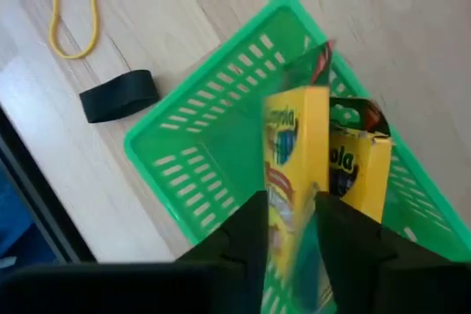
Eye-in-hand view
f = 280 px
Taken left-right from the claw, the green basket located at <208, 113> is located 1.9 inches left.
The lateral offset of the black clip located at <119, 94> from the gripper fingertips is 4.3 inches left.
On the wrist cam picture, the black clip located at <119, 94> is away from where the fingers aim, vertically, by 1.1 inches up.
Along its own axes, the gripper should go toward the yellow crayon box located at <290, 149> by 0.1 inches left and 0.7 inches up.
In the eye-in-hand camera, the up/down gap between the gripper's aim and the green basket located at <208, 113> is 0.7 inches up.
The approach depth from the fingertips to the yellow crayon box located at <290, 149> is about 0.4 inches.
